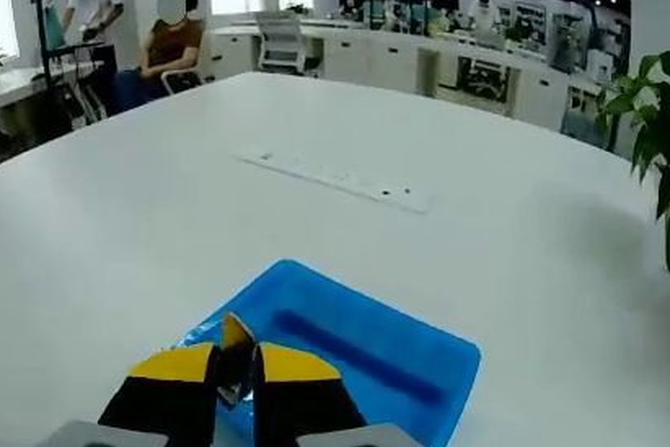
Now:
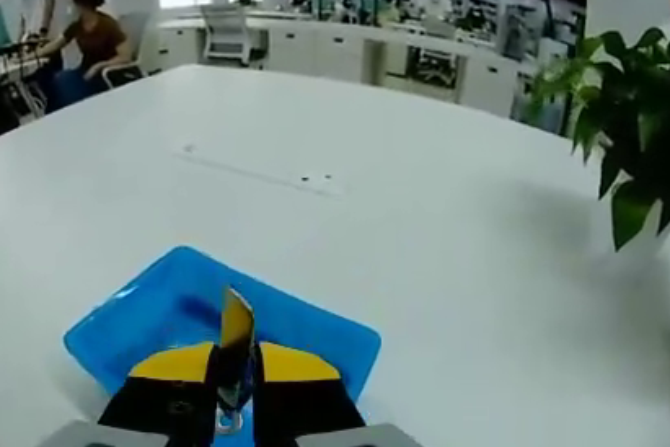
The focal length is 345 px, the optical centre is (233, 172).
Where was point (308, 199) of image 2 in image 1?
[387, 212]
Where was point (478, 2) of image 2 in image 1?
[525, 11]
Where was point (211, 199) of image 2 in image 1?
[294, 211]
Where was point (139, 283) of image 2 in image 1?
[244, 298]
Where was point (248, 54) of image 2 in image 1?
[303, 63]
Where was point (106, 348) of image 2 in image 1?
hidden
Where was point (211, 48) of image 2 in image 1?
[265, 55]
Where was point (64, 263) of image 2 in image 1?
[143, 272]
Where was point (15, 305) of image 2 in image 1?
[89, 316]
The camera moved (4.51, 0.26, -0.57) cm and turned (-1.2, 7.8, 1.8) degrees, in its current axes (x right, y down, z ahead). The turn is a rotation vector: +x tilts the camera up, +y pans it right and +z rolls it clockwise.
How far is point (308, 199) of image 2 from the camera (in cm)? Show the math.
Same point in image 1: (387, 212)
Lens distortion: too large to triangulate
Depth by eye ≈ 40.9 cm
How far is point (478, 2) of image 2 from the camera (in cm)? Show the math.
Same point in image 1: (525, 11)
Lens distortion: too large to triangulate
Depth by eye ≈ 374.9 cm
